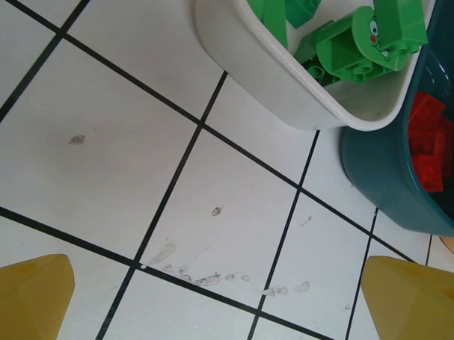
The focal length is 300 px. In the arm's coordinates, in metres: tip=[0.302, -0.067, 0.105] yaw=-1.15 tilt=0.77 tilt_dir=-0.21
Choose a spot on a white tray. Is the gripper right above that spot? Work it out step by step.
White tray: at (289, 93)
Going straight down, the gripper lands at: (136, 239)
Error right in the image ≈ 0.085 m
Error up in the image ≈ 0.091 m
Image right, in the arm's axes = (cos(yaw), sin(yaw)) = (cos(-1.15), sin(-1.15)) = (0.408, -0.913)
Image up, in the arm's axes = (-sin(yaw), cos(yaw)) = (0.913, 0.408)
Move = error right × image right + error up × image up = 0.085 × (0.408, -0.913) + 0.091 × (0.913, 0.408) = (0.118, -0.040) m
New position = tip + move = (0.302, -0.067) + (0.118, -0.040) = (0.420, -0.107) m
Distance to move = √(0.118² + (-0.040)²) = 0.125 m
Lined up (within 0.02 m)? 0.125 ≥ 0.02, so no
